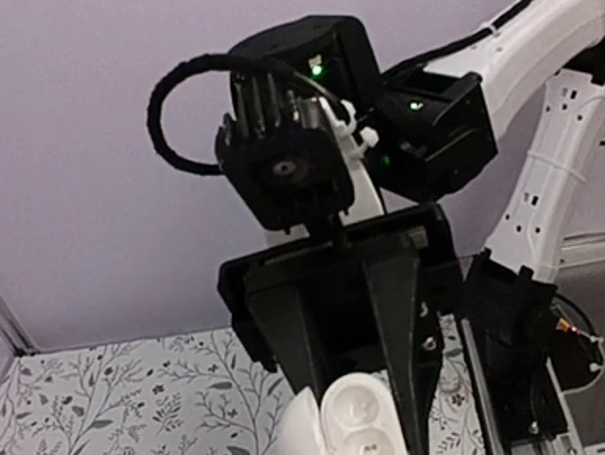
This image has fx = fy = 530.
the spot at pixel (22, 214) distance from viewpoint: 72.3 cm
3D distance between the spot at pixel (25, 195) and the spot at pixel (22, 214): 3.4 cm
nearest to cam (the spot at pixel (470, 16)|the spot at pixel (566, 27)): the spot at pixel (566, 27)
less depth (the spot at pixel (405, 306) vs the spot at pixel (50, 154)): the spot at pixel (405, 306)
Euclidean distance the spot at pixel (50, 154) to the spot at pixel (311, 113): 62.6 cm
